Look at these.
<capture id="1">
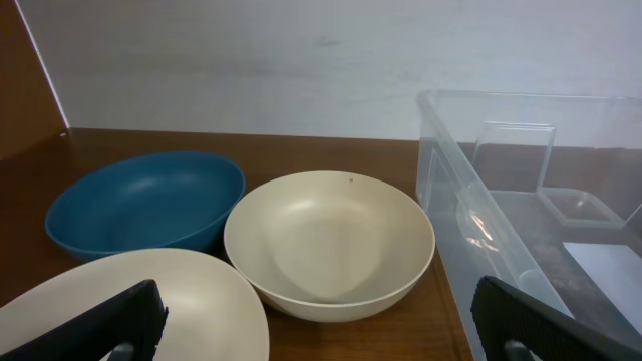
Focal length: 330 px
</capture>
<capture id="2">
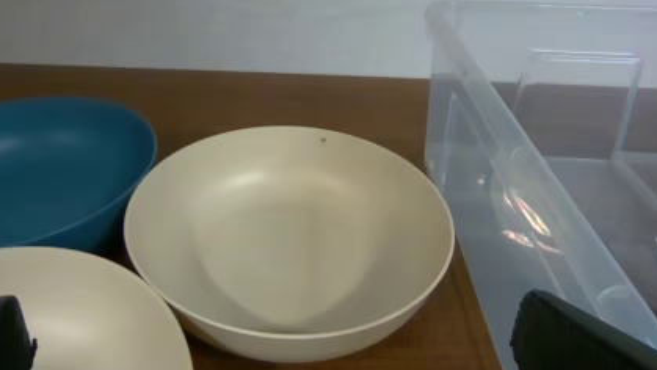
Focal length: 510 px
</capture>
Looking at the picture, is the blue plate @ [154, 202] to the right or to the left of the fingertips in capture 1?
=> left
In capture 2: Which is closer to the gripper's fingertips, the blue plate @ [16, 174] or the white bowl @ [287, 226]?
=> white bowl
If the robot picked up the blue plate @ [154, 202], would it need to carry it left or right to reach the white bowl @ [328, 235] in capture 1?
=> right
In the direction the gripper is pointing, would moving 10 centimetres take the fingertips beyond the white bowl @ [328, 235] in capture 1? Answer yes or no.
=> no
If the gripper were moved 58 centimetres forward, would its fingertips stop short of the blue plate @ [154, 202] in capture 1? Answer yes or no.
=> no
